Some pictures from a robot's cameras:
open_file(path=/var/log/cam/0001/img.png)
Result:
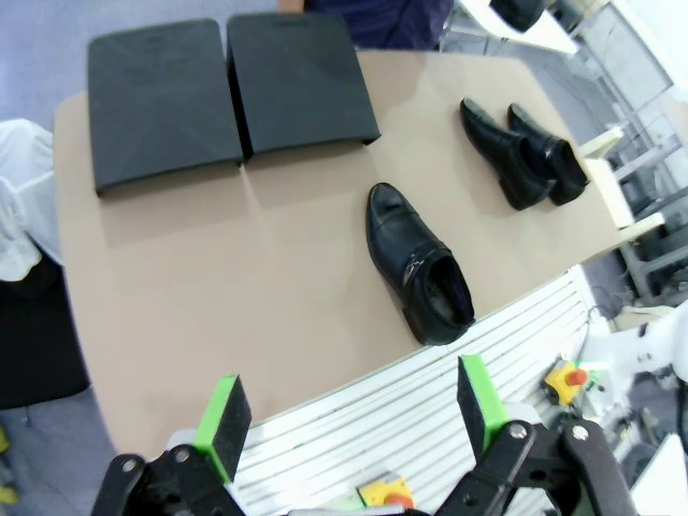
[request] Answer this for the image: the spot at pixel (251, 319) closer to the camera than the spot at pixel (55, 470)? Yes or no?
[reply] yes
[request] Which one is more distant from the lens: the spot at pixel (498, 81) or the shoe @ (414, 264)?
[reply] the spot at pixel (498, 81)
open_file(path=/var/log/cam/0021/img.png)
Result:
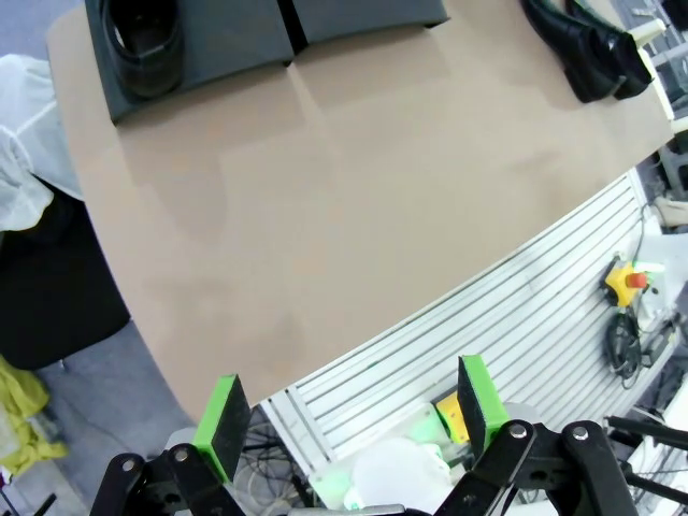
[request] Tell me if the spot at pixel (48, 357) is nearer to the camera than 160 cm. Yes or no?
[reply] yes
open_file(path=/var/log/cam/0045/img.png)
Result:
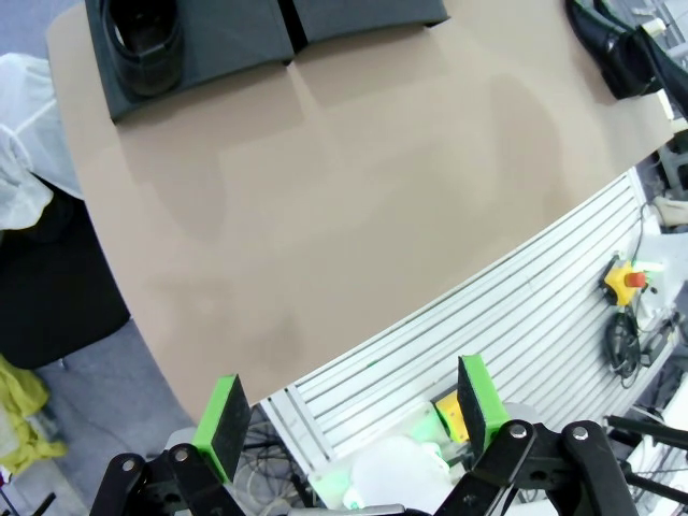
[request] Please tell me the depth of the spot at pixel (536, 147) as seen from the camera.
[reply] 55.3 cm
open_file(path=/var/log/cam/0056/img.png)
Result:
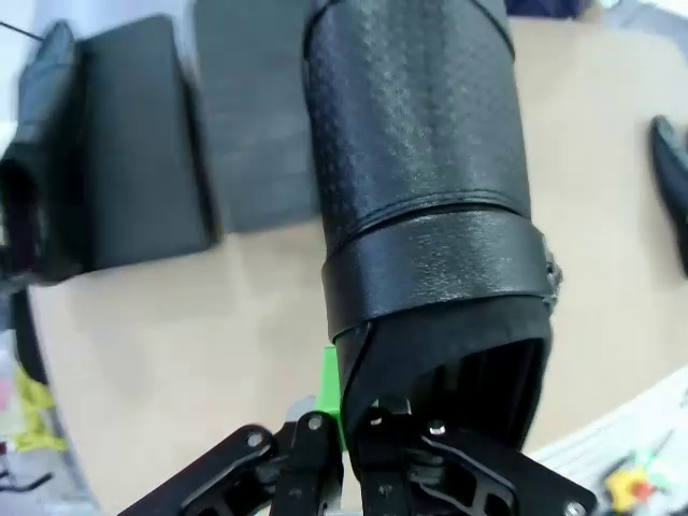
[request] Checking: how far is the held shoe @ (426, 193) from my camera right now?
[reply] 9.6 cm
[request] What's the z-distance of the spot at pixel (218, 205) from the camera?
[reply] 35.8 cm
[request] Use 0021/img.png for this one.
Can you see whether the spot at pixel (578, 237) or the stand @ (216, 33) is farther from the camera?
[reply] the spot at pixel (578, 237)
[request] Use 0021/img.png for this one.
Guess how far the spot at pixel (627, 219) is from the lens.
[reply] 80.2 cm
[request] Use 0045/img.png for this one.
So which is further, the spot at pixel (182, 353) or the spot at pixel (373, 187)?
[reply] the spot at pixel (373, 187)
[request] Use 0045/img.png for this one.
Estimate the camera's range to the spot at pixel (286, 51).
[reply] 38.6 cm
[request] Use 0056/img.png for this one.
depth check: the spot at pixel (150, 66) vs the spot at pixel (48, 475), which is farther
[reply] the spot at pixel (48, 475)
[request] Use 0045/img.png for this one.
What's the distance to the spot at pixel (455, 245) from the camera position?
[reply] 50.2 cm
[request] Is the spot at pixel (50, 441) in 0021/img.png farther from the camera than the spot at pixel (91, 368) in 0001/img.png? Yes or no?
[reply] yes
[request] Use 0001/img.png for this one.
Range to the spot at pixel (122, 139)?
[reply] 44.9 cm
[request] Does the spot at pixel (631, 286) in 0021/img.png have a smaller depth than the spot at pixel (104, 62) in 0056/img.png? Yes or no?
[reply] no
